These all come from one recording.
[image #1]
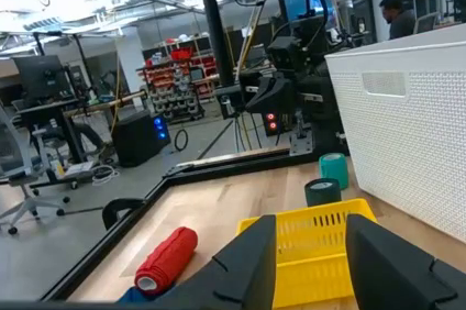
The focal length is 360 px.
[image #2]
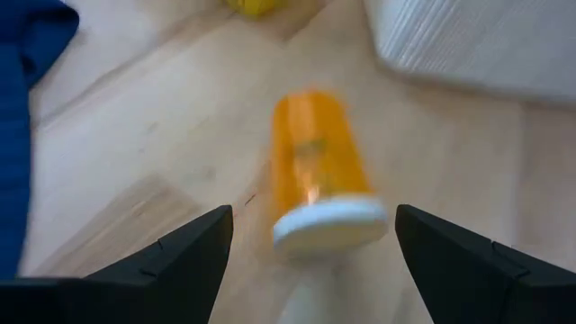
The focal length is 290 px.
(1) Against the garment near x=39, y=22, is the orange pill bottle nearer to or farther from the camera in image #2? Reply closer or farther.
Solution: closer
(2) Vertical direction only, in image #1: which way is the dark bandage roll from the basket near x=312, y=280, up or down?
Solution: up
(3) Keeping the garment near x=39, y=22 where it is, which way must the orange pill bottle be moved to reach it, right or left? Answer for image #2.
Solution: left
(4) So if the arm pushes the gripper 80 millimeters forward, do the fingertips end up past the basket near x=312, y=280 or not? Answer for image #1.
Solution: no
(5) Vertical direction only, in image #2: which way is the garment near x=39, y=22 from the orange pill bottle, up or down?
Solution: up
